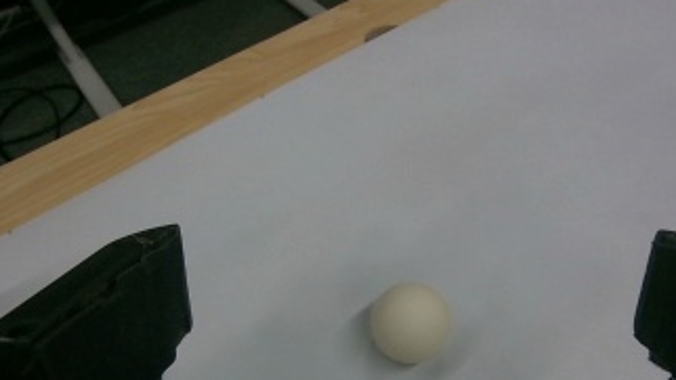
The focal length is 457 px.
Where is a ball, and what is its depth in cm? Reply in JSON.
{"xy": [408, 323], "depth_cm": 21.4}
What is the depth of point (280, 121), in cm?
35.1
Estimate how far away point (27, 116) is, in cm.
133.9
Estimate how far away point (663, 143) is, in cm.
32.4
